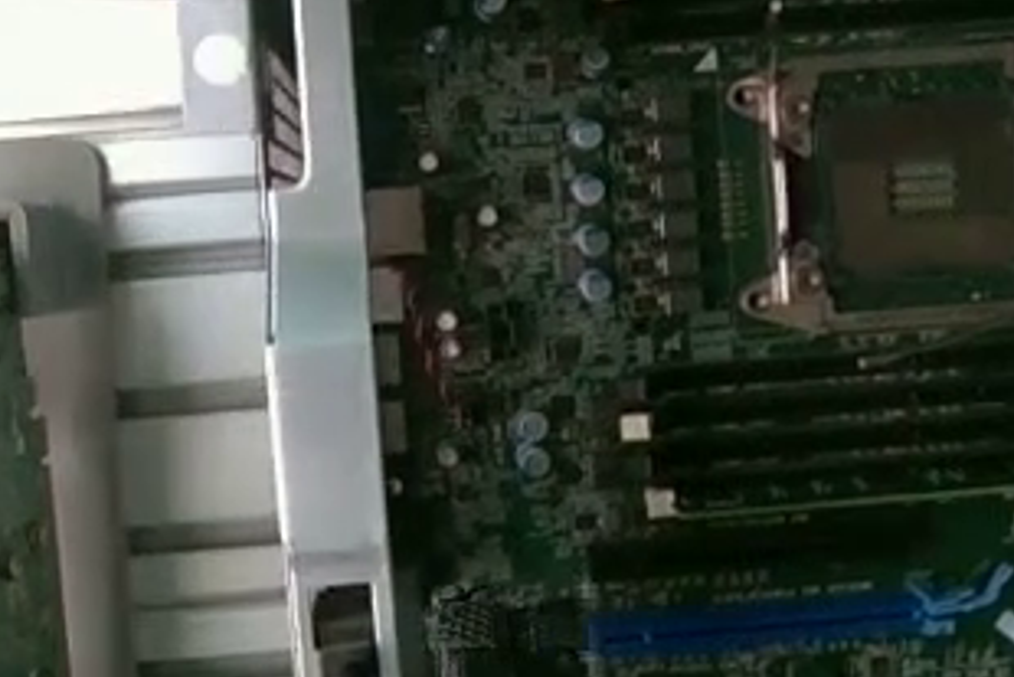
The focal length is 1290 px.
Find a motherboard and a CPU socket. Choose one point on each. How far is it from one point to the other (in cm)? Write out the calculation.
Motherboard: at (901, 309), depth ≈ 35.4 cm
CPU socket: at (914, 161), depth ≈ 35.2 cm
Offset in the image plane ≈ 4.1 cm
Depth offset = 35.4 - 35.2 = 0.2 cm
Straight-line distance = √(offset in the image plane² + depth offset²) = √(4.1² + 0.2²) = 4.1 cm
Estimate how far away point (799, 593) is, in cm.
35.4
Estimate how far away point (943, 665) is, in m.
0.358
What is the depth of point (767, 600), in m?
0.355
